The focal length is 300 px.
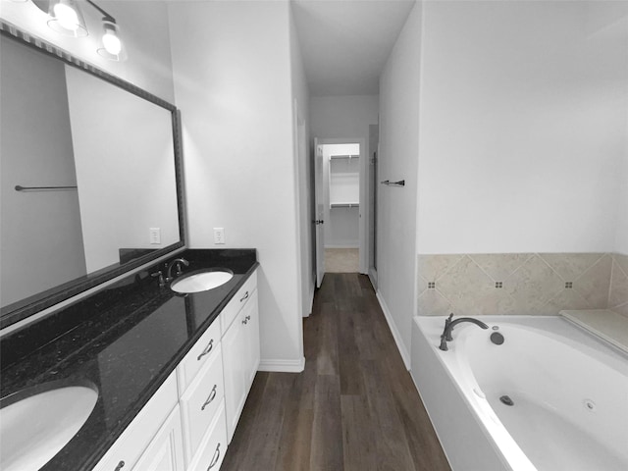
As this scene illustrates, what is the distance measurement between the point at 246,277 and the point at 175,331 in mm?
711

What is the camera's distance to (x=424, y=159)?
205 cm

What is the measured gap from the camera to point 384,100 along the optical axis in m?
3.34

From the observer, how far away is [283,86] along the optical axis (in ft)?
6.73

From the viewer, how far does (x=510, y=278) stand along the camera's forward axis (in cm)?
216

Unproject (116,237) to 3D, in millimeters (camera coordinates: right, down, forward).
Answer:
(-1012, 13, 1542)

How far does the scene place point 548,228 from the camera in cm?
210

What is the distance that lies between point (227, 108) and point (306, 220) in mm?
1479

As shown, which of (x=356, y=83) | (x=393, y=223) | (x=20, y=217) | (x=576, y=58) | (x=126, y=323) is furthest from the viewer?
(x=356, y=83)

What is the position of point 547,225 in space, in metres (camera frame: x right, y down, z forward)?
(1.62, -0.07, 2.10)

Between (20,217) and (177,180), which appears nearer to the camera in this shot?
(20,217)

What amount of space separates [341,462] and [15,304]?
1.60m

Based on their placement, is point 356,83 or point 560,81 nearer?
point 560,81

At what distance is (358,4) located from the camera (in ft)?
7.13

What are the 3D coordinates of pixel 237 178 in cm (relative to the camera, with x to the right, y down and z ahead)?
(-54, -41, 215)

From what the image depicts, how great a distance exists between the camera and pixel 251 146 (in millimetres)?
2111

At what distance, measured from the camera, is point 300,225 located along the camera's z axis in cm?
259

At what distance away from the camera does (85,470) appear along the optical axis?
2.02 feet

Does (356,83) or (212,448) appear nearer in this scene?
(212,448)

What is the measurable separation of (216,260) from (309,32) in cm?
207

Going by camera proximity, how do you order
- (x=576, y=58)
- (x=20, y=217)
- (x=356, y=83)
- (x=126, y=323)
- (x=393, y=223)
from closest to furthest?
(x=20, y=217) < (x=126, y=323) < (x=576, y=58) < (x=393, y=223) < (x=356, y=83)

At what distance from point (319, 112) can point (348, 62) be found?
1198mm

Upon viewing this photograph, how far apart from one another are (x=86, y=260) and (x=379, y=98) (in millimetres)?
3660
